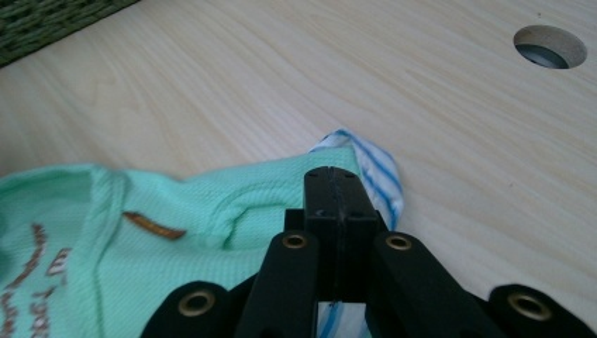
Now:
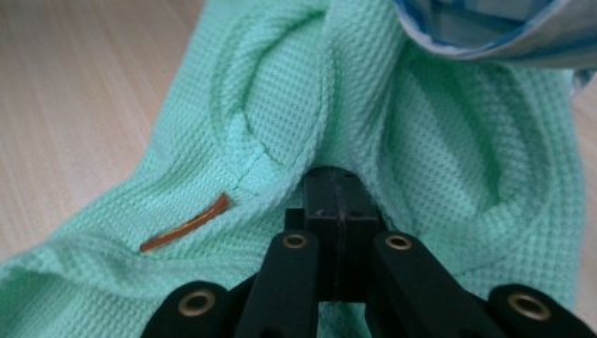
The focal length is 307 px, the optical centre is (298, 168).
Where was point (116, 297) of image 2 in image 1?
out of view
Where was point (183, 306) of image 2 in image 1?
on the gripper
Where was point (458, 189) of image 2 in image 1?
hidden
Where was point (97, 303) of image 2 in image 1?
out of view
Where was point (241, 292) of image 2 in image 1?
on the gripper
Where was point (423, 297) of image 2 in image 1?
on the gripper
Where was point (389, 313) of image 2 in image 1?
on the gripper
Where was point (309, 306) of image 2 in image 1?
on the gripper
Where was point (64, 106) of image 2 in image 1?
out of view
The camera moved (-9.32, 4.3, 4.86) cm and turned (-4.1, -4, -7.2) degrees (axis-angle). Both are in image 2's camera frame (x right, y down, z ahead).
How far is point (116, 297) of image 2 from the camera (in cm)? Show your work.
Same point in image 1: out of view, so can't triangulate
Depth by eye ≈ 8.7 cm
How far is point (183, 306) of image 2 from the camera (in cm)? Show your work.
Same point in image 1: it moves with the camera, so can't triangulate
Depth by eye ≈ 5.3 cm
